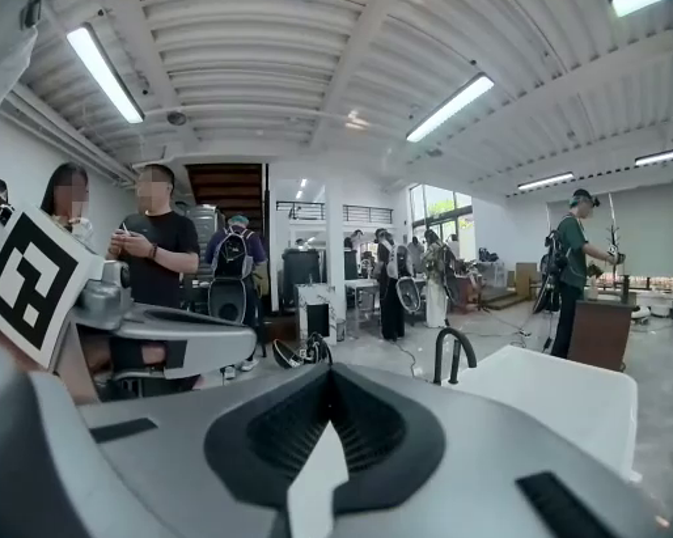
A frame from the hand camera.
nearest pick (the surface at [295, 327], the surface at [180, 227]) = surface at [180, 227]
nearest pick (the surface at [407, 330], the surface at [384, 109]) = surface at [384, 109]
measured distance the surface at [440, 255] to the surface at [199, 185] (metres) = 4.3
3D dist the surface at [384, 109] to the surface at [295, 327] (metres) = 3.2
